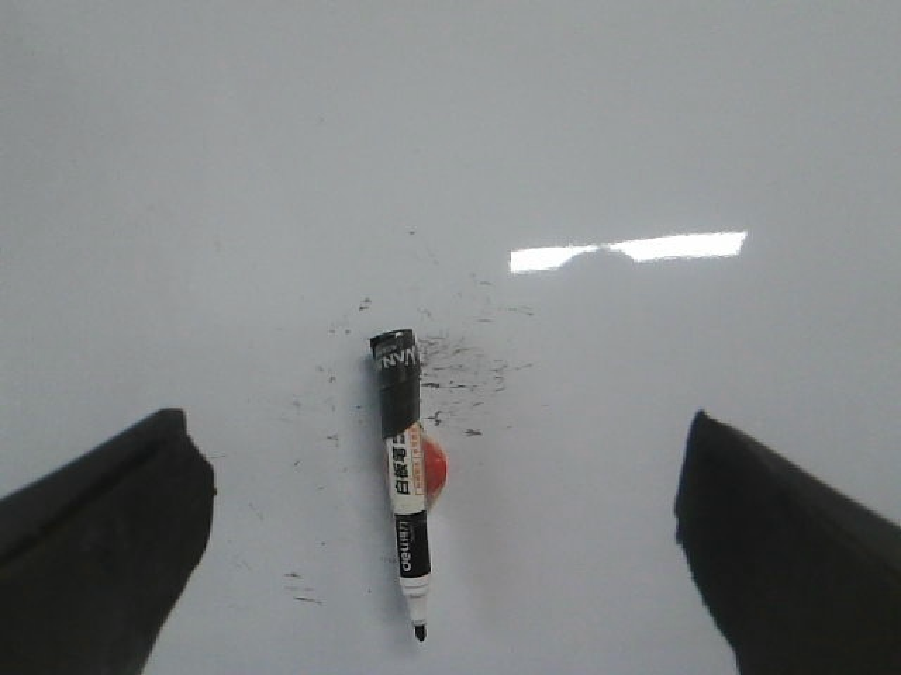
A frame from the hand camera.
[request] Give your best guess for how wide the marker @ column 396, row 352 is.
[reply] 1.7cm
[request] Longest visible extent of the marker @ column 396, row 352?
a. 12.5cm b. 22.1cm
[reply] a.
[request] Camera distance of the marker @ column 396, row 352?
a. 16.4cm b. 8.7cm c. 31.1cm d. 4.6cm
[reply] c.
